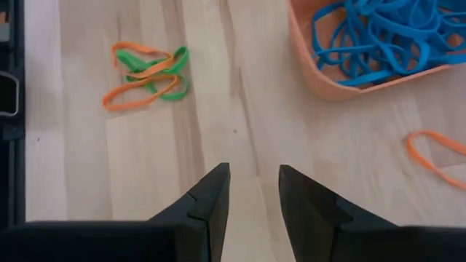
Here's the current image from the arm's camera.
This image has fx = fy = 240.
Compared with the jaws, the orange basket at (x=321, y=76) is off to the right.
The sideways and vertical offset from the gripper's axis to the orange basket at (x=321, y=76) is 0.045 m to the right and 0.036 m up.
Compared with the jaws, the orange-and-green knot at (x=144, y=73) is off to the left.
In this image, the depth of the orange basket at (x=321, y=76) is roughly 0.151 m.
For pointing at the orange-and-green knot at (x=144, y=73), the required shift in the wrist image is up.
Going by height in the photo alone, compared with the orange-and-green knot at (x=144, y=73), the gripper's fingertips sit lower.
